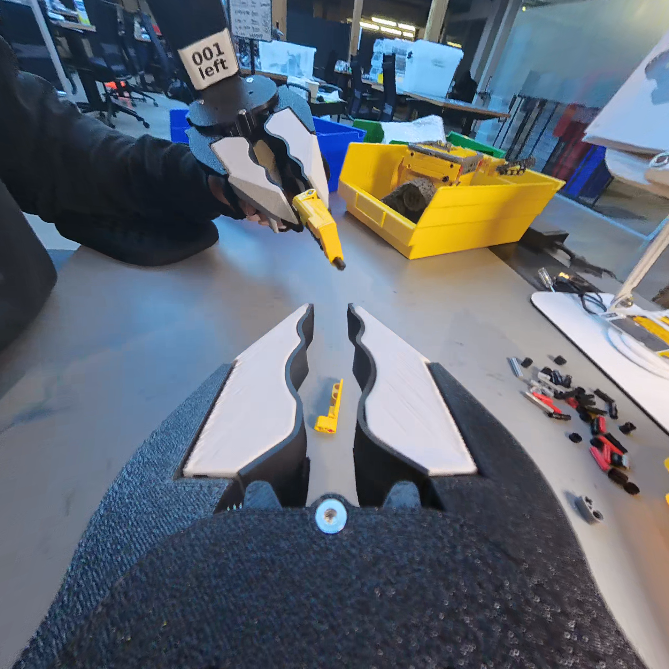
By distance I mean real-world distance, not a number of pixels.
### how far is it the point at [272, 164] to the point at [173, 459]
24.7 cm

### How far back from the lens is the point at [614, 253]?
249.0 cm

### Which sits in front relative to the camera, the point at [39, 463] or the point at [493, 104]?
the point at [39, 463]

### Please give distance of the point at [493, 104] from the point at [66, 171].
649.7 cm

